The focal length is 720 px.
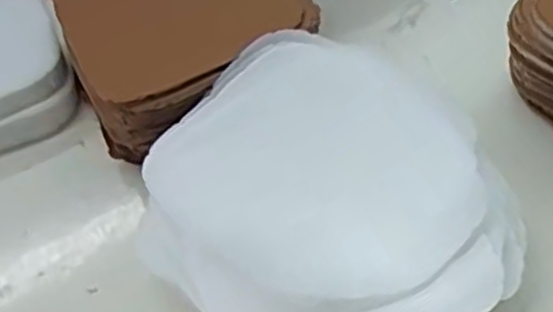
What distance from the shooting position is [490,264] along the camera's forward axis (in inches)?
10.89

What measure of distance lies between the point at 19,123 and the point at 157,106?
0.116 m

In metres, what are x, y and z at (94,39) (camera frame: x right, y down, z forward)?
(-0.120, -0.078, 0.507)

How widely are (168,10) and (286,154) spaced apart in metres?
0.208

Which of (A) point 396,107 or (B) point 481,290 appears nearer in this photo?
(B) point 481,290

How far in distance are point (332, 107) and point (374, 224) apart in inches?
2.78

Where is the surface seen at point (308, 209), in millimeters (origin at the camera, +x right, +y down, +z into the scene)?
(15, 24, 320)

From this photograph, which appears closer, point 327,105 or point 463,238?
point 463,238

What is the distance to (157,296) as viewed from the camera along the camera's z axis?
1.186 ft

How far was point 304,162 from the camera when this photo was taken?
0.335 m

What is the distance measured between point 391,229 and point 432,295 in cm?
3.5

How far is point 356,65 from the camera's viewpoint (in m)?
0.366

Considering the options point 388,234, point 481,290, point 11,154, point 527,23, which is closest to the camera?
point 481,290

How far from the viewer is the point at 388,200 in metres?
0.309

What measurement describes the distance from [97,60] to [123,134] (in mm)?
146

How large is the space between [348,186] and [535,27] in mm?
140

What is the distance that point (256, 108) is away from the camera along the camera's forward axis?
1.204ft

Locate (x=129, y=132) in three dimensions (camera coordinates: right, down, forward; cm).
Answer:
(-7.7, -1.3, 39.8)

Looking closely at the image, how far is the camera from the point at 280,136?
0.348 metres

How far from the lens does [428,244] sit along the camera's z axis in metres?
0.290

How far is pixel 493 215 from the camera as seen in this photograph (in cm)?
29.1

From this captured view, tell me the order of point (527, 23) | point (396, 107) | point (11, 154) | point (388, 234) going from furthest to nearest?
point (11, 154) > point (527, 23) > point (396, 107) > point (388, 234)
